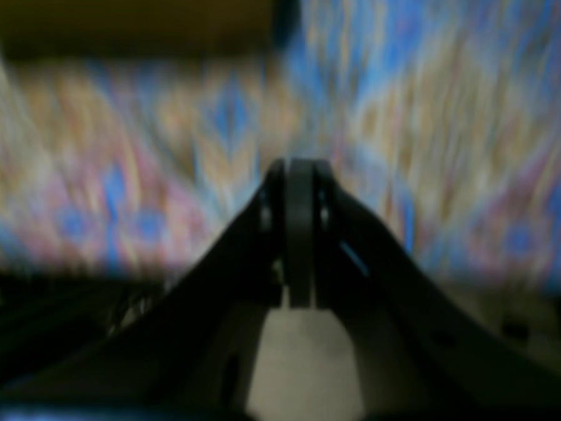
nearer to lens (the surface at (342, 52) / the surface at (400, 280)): The surface at (400, 280)
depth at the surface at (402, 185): 192 millimetres
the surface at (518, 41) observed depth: 190 millimetres
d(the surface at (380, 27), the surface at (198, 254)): 167 millimetres
